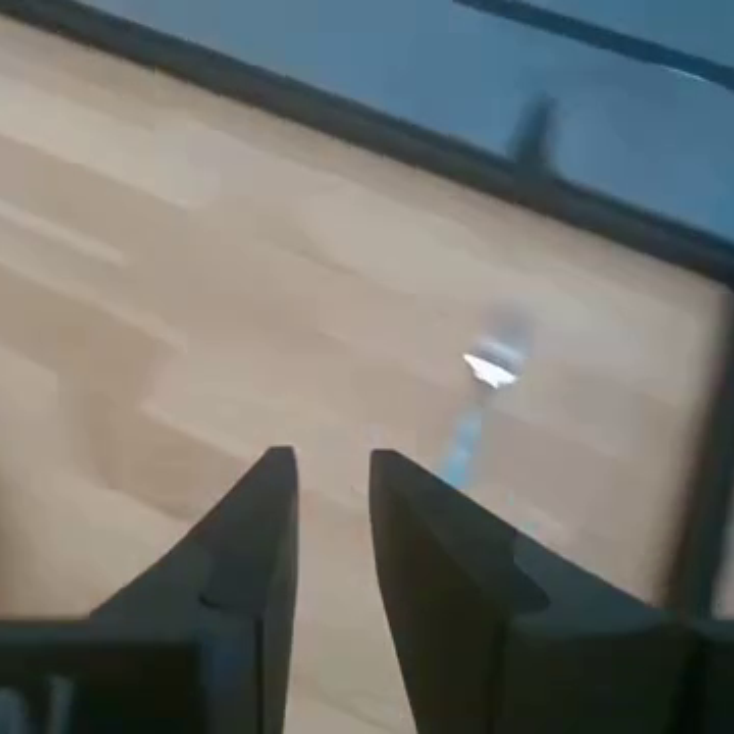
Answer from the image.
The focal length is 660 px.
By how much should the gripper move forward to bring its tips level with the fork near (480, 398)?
28 cm.
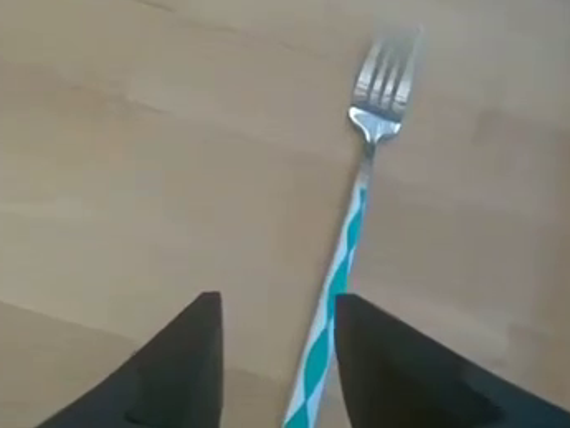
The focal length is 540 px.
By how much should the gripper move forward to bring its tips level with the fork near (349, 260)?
11 cm.
